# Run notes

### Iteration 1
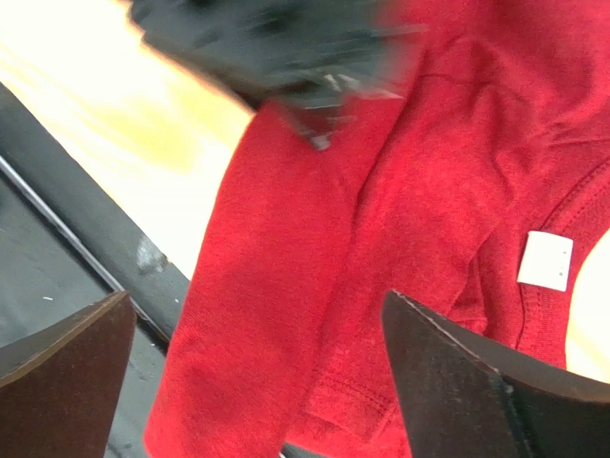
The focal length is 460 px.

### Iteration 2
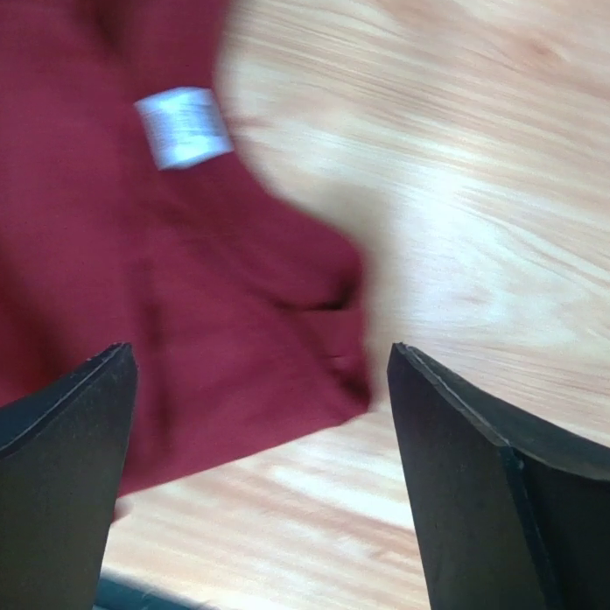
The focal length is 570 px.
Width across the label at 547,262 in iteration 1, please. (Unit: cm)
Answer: 2.1 cm
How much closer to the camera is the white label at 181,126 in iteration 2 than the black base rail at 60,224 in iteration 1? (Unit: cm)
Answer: 4.8 cm
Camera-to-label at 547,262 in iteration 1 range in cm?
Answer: 21.8 cm
